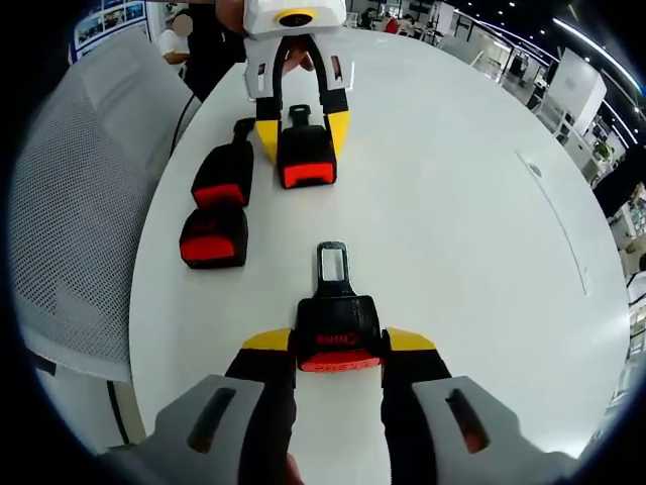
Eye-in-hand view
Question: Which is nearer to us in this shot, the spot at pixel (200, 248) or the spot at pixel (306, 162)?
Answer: spot at pixel (200, 248)

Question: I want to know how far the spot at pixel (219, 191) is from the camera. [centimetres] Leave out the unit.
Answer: 15.2

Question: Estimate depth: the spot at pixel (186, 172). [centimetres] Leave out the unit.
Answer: 20.5

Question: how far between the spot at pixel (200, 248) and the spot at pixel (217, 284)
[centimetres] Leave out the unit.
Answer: 3.4

